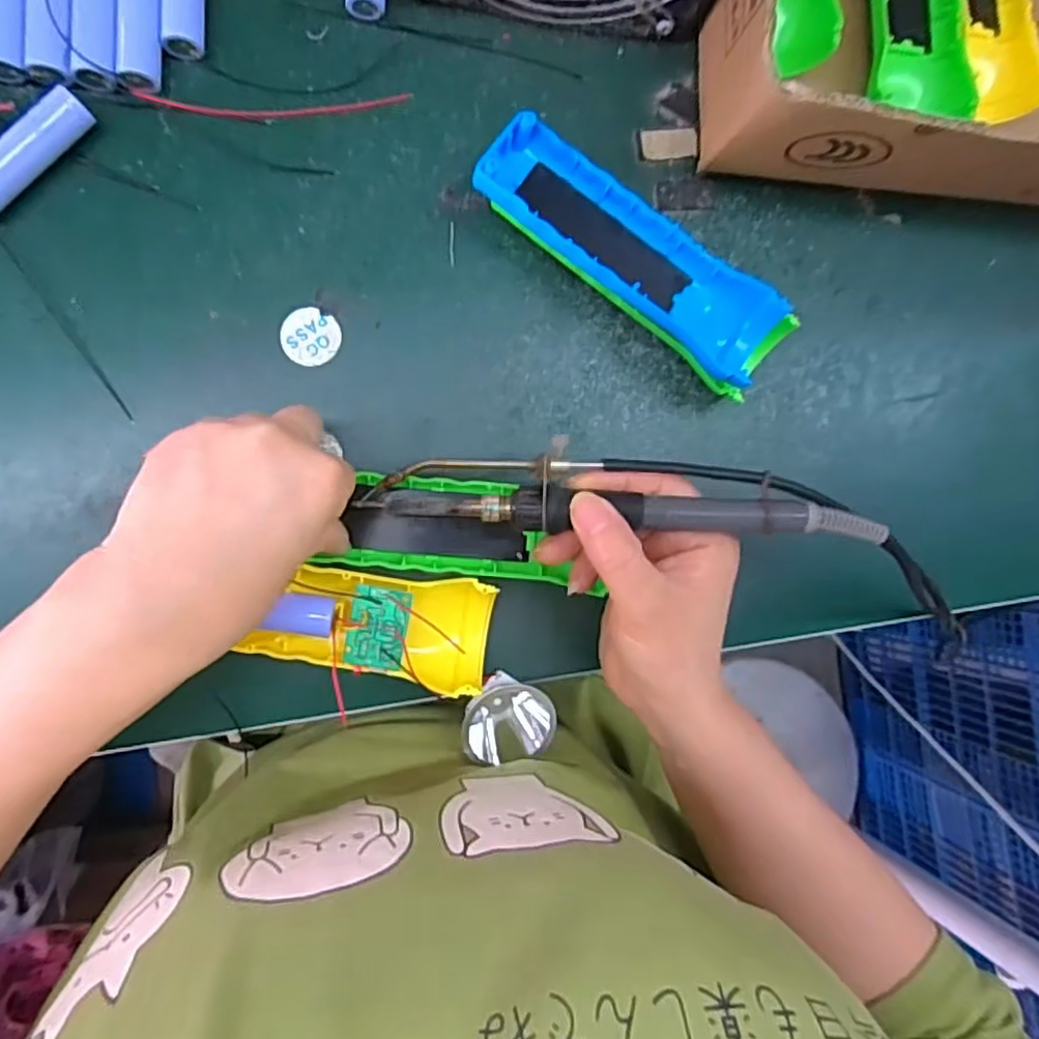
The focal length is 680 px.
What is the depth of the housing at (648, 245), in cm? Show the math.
Endpoints: (491, 144), (765, 358)
True span ≈ 16.7 cm
Apparent span = √((765 - 491)² + (358 - 144)²) = 348 px
Distance from the camera = focal length · true span / apparent span = 680 · 16.7 / 348 = 32.6 cm
